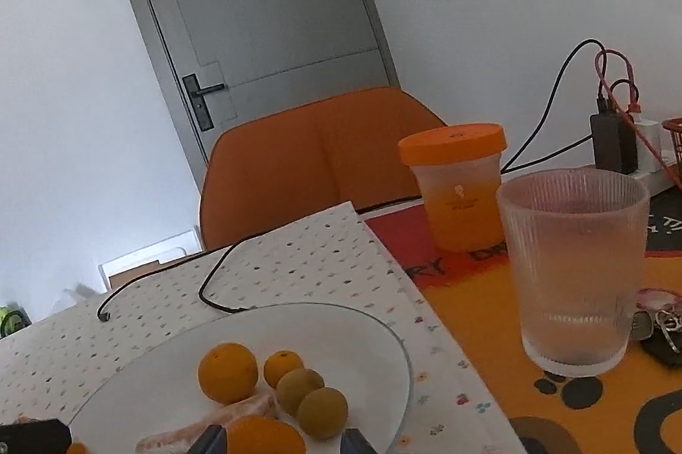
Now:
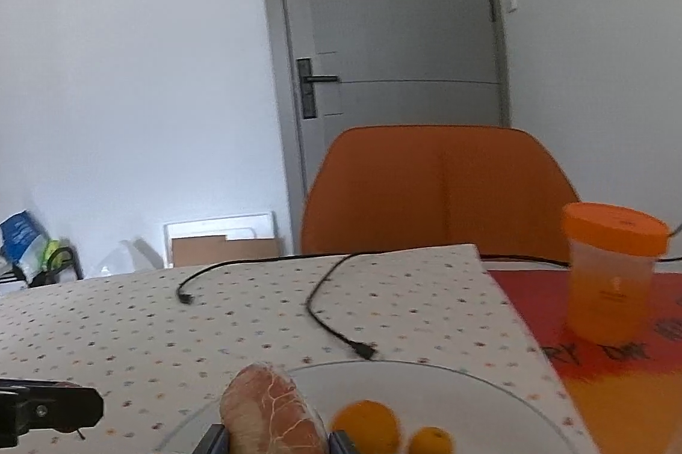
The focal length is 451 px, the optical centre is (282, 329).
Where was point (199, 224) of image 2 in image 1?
[131, 256]
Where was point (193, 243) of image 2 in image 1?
[130, 274]
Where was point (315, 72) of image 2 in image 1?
[202, 85]
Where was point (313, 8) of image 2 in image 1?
[187, 24]
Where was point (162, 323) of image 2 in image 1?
[86, 341]
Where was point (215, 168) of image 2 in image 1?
[132, 199]
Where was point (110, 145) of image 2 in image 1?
[31, 203]
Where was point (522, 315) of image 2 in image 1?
[392, 247]
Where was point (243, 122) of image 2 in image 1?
[147, 149]
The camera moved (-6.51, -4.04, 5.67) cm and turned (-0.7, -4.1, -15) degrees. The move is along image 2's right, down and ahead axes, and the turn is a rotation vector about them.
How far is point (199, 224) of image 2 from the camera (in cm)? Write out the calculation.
Match in image 1: (131, 256)
Lens distortion: too large to triangulate
Depth: about 183.0 cm
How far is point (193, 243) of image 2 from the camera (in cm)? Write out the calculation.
Match in image 1: (130, 274)
Lens distortion: too large to triangulate
Depth: about 180.9 cm
